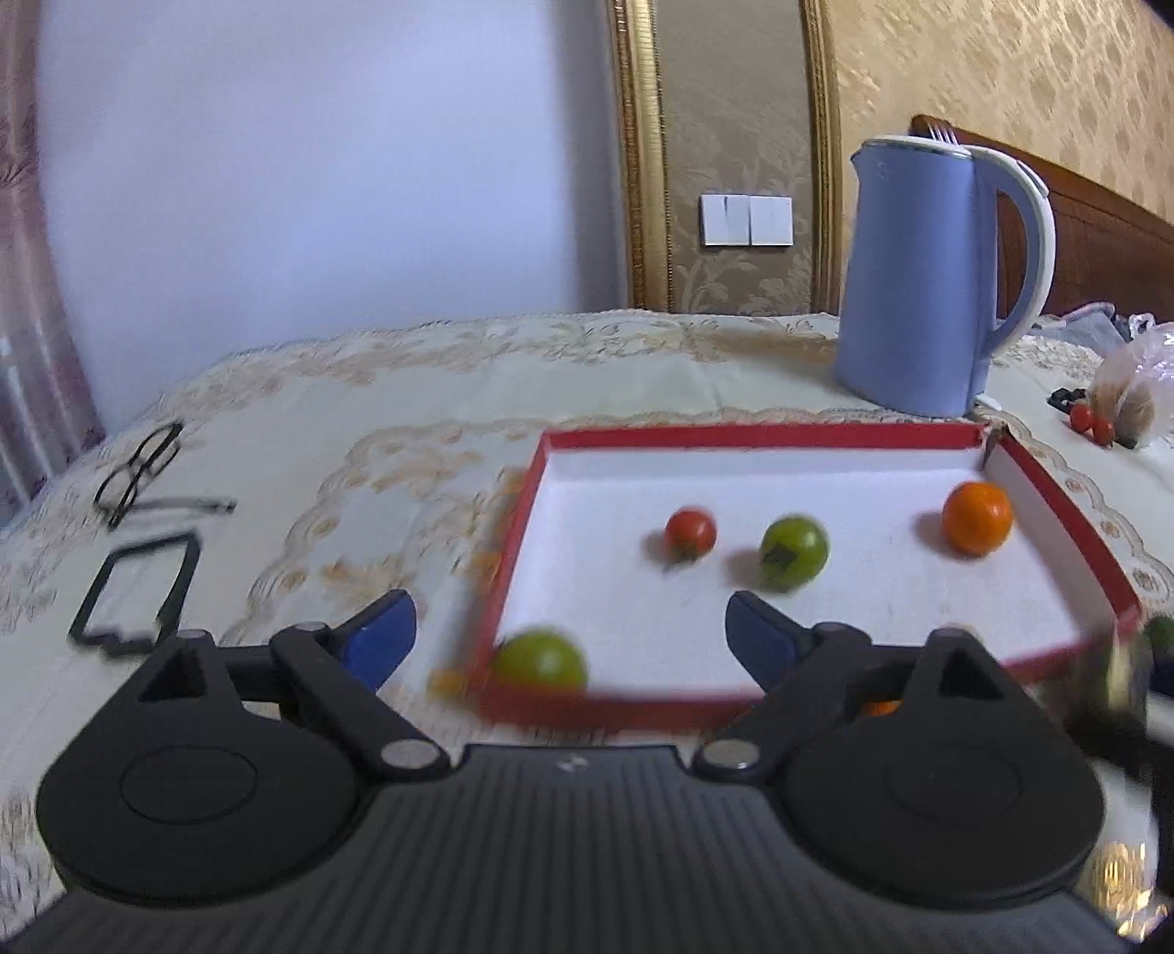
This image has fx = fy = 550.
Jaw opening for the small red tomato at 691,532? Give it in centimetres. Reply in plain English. Measured across, the small red tomato at 691,532 comes to 2.6 cm.
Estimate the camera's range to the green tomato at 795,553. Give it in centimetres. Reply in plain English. The depth of the green tomato at 795,553 is 23.0 cm.
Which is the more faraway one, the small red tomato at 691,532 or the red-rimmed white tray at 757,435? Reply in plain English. Comparing the small red tomato at 691,532 with the red-rimmed white tray at 757,435, the object at greater depth is the red-rimmed white tray.
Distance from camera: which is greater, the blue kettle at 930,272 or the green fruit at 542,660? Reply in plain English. Of the blue kettle at 930,272 and the green fruit at 542,660, the one farther from the camera is the blue kettle.
